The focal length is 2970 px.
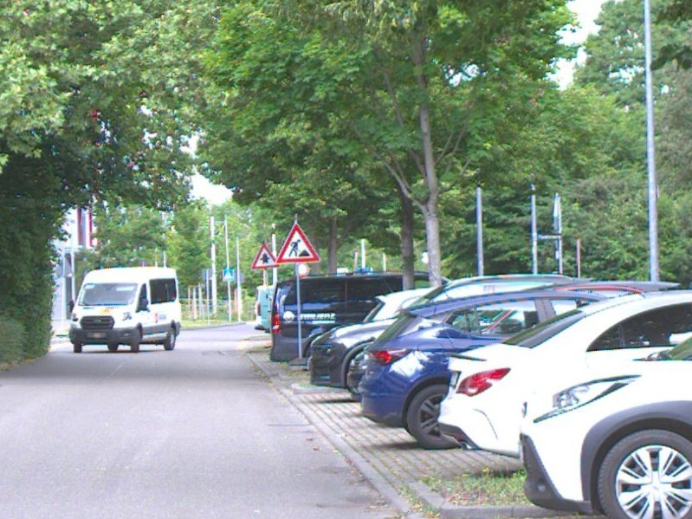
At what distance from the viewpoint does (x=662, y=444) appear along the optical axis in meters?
17.4

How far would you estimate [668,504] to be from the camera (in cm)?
1743

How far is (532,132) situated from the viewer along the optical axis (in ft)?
172

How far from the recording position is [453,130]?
1839 inches

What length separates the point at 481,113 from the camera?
46831 millimetres

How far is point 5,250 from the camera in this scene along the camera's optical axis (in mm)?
69728

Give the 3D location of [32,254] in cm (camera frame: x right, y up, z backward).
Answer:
(-715, 11, -6755)

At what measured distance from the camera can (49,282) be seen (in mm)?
68080

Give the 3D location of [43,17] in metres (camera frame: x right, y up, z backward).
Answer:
(-5.44, 4.33, -53.43)

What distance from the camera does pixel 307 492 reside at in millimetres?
23751

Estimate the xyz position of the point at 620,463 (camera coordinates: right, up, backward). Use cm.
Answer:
(161, -119, -1751)

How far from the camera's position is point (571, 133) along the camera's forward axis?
181 ft
